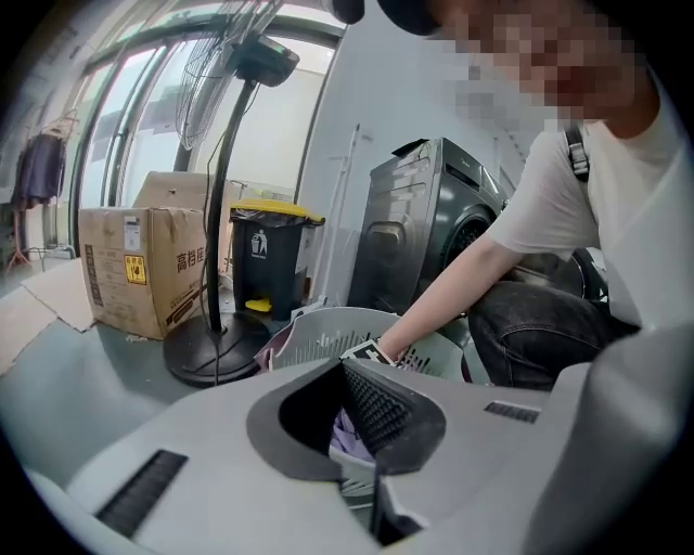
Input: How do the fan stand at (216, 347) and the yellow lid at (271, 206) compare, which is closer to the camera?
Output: The fan stand
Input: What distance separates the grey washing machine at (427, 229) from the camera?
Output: 17.4 inches
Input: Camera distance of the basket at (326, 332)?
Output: 13.5 inches
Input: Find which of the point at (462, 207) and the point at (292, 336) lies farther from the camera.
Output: The point at (462, 207)
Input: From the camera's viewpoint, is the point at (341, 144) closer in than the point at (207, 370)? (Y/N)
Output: N
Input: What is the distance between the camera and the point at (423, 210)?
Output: 17.9 inches
